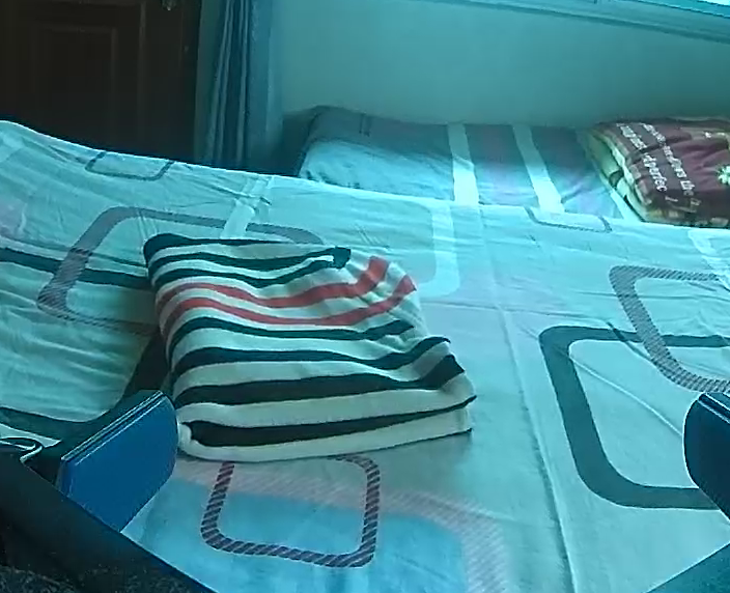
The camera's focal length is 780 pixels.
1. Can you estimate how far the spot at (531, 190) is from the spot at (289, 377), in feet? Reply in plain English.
The spot at (289, 377) and the spot at (531, 190) are 4.9 feet apart.
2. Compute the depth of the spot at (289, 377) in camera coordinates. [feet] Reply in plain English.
The z-distance from the camera to the spot at (289, 377) is 1.8 feet.
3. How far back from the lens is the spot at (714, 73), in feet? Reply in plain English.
In this image, the depth of the spot at (714, 73) is roughly 7.6 feet.
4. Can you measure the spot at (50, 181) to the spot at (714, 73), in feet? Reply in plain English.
The actual distance between the spot at (50, 181) and the spot at (714, 73) is close to 7.2 feet.
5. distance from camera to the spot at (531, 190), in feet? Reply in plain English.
The distance from the camera to the spot at (531, 190) comes out to 6.3 feet.
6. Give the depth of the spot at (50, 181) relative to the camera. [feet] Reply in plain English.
The camera is separated from the spot at (50, 181) by 3.0 feet.
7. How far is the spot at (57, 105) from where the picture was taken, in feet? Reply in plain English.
The range from the camera to the spot at (57, 105) is 7.9 feet.
